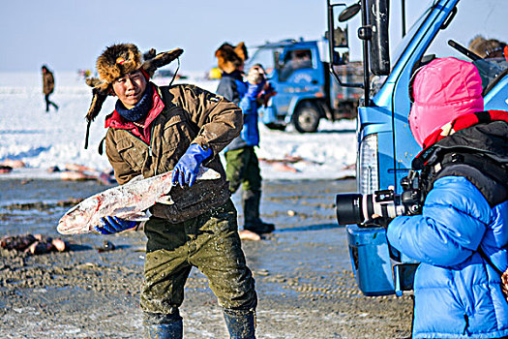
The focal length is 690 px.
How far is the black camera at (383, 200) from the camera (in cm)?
264.8
